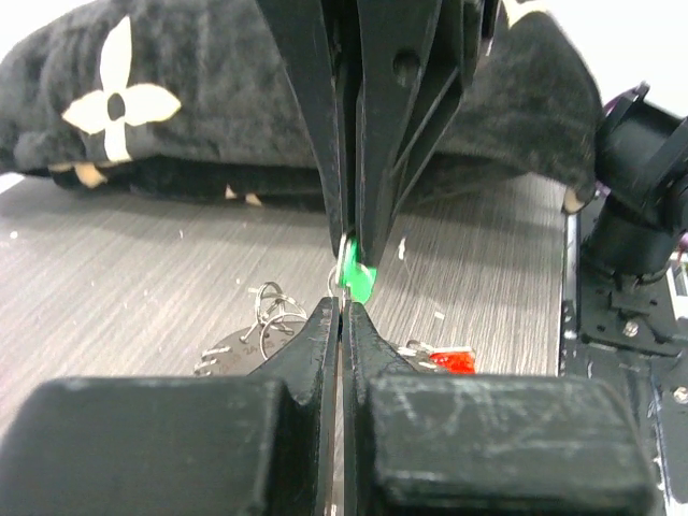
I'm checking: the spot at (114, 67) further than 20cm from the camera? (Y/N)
Y
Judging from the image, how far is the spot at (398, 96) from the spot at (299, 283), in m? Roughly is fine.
Around 0.30m.
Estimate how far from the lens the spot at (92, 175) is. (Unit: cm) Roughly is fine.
The camera is 49cm from the spot at (92, 175).
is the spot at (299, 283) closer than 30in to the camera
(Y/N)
Y
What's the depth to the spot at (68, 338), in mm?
The spot at (68, 338) sits about 378mm away.
